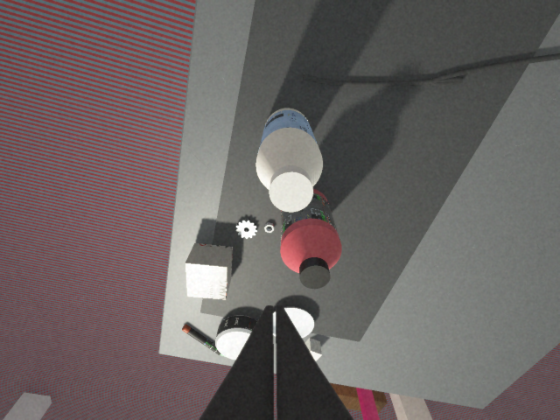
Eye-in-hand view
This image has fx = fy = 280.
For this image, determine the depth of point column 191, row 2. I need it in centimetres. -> ~101.6 centimetres
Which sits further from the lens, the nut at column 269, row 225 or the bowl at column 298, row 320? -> the bowl
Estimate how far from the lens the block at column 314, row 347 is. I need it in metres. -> ~0.518 metres
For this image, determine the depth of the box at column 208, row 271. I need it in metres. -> ~0.392 metres
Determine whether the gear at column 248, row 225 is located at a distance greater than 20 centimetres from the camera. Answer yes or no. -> yes
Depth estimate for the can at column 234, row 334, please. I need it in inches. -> ~18.7 inches
